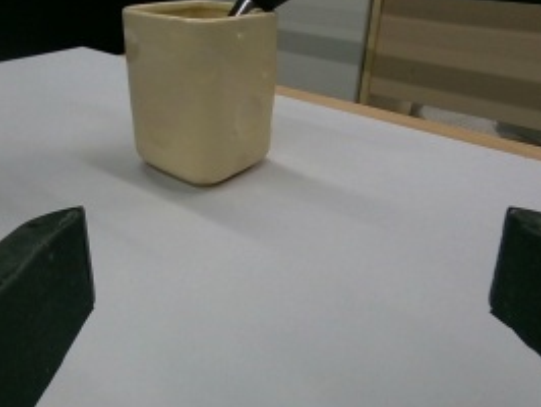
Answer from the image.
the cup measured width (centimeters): 9.8
